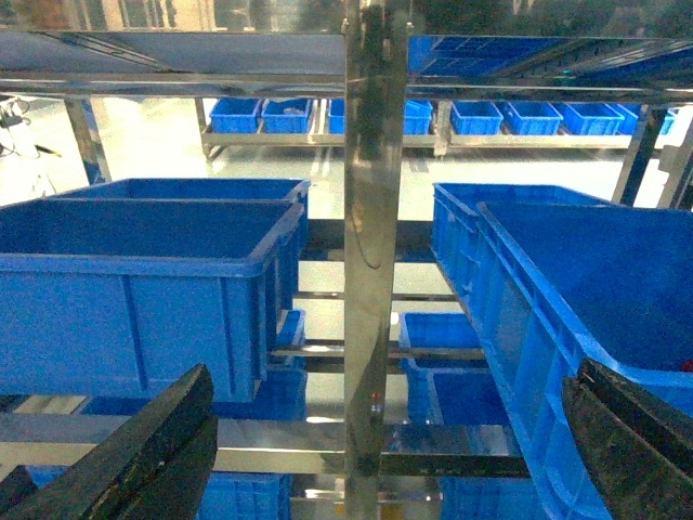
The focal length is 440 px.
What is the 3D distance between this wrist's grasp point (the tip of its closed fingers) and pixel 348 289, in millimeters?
243

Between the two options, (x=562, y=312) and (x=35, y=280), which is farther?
(x=35, y=280)

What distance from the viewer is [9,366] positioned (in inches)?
19.15

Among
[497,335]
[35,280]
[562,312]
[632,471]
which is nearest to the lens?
[632,471]

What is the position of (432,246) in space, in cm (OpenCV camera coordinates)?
(17.4, -5.6, 102.9)

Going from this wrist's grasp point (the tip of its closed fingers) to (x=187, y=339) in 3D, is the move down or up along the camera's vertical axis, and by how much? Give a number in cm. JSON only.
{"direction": "down", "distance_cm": 5.1}

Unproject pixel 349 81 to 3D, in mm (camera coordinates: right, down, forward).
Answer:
(-6, -118, 273)

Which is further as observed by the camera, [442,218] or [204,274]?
[442,218]

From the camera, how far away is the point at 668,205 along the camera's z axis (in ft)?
3.404

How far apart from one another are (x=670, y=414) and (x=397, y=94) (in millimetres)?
236

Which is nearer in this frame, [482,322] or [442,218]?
[482,322]

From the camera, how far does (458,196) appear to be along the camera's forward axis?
106.9cm

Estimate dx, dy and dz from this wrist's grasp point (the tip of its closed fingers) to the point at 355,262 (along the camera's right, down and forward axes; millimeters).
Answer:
(-11, -28, 228)

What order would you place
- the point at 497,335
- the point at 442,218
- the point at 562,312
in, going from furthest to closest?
the point at 442,218 > the point at 497,335 > the point at 562,312

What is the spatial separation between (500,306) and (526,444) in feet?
0.579

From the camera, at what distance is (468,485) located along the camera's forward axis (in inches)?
27.82

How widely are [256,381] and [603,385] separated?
453mm

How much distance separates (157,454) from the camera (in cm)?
7.5

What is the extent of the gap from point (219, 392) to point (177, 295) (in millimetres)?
122

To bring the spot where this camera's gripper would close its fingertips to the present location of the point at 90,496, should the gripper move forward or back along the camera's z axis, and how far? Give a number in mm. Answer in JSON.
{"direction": "back", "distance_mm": 38}

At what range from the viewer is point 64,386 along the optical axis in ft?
1.616

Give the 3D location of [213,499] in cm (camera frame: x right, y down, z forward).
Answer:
(-23.9, 38.1, 71.9)

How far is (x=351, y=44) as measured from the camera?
25.9 centimetres

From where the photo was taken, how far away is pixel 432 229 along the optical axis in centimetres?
112.3

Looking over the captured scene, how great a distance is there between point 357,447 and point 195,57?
420 millimetres

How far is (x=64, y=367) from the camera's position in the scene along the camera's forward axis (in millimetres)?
484

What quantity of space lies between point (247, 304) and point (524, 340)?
0.278 metres
